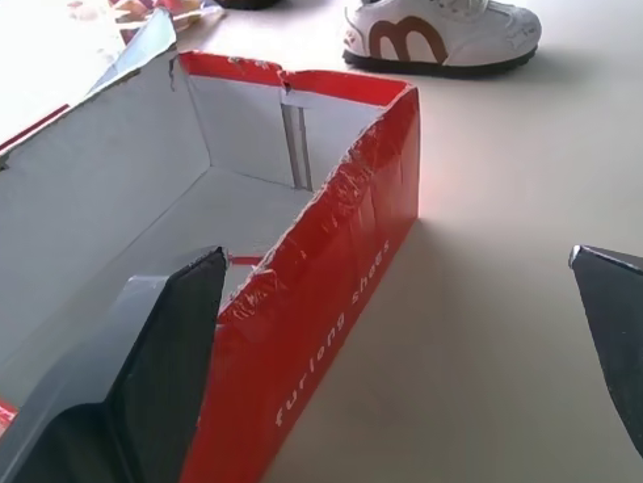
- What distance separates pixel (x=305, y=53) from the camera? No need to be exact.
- 473 millimeters
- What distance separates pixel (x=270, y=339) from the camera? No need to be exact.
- 178 millimeters
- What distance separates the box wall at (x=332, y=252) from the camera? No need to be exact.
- 203 millimeters
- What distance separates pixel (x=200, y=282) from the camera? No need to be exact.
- 90 millimeters
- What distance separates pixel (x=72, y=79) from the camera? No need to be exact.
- 428 millimeters
